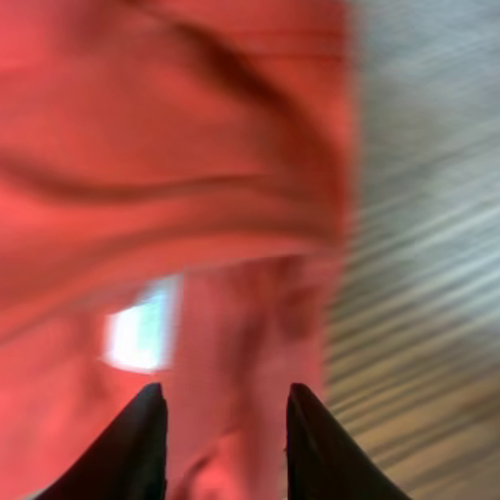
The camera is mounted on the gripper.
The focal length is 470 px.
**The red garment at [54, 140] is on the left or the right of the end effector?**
For the red garment at [54, 140], it's left.

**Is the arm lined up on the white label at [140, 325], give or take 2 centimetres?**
No.

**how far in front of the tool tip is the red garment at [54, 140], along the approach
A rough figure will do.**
About 3 inches.

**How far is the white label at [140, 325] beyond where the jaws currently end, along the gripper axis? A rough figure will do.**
Looks like 3 inches.

